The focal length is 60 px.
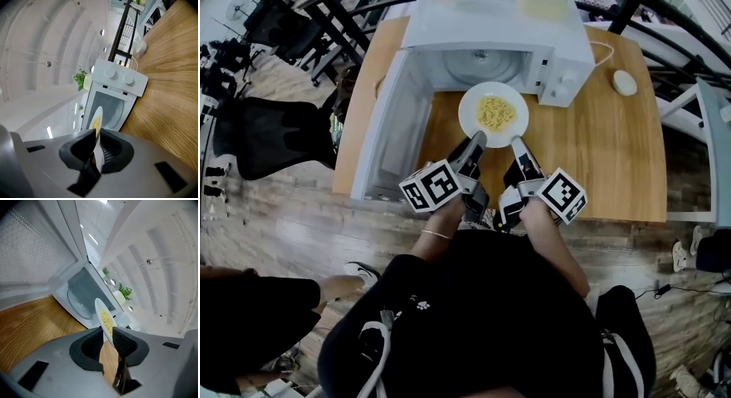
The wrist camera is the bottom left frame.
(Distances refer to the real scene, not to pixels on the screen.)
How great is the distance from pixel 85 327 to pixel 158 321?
5.247 m

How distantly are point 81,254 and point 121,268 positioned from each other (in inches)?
176.61

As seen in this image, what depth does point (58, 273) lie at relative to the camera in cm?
17.7

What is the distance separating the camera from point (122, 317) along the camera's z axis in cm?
30.8

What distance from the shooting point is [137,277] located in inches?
121.65

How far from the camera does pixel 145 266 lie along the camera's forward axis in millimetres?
2105

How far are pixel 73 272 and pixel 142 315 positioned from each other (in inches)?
224.02

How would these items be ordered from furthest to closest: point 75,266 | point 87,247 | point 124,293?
point 87,247 > point 124,293 > point 75,266

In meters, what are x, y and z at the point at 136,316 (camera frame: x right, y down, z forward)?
(3.360, 1.617, 4.487)

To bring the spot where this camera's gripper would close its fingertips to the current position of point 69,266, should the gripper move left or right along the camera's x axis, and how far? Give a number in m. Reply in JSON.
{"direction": "left", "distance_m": 0.129}

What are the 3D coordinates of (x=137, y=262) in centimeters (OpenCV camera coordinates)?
(196.1, -196.5, 234.9)

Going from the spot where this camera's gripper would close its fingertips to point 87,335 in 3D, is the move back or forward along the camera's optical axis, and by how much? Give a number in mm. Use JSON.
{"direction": "back", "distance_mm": 33}

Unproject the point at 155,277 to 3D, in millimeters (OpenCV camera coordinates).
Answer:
(2647, -1046, 1938)

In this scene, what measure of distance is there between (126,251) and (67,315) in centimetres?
378.7

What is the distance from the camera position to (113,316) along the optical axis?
0.332 m

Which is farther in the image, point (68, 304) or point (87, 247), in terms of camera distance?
point (87, 247)

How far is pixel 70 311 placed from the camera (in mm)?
288

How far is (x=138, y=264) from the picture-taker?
2.405 meters

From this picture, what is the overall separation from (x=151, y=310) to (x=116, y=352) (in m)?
5.228

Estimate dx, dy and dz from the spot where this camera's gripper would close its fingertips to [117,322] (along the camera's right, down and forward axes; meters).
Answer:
(0.084, 0.083, 0.203)

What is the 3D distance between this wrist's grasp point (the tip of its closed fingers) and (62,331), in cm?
20.4

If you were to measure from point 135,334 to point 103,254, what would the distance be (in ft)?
10.130

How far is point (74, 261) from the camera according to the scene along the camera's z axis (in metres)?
0.173

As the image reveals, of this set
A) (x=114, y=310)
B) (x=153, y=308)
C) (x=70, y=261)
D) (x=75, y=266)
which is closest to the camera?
(x=70, y=261)

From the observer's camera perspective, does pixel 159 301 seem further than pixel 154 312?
No

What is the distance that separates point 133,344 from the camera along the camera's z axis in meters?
0.053
